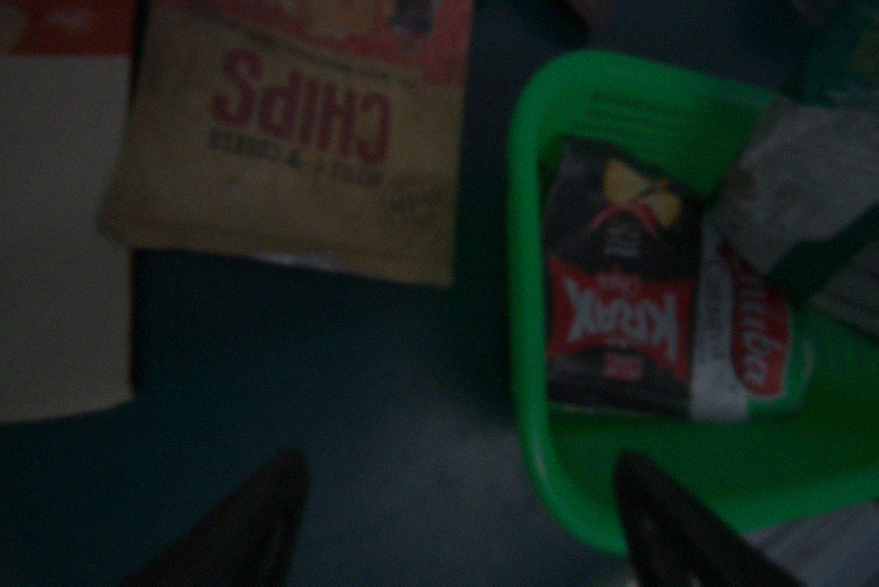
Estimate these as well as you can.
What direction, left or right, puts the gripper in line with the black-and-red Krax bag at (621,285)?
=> right
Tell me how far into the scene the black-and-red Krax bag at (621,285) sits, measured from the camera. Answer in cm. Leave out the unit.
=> 23.9
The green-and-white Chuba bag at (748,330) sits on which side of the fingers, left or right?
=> right
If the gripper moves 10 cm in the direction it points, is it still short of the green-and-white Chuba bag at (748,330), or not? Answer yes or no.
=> Yes.
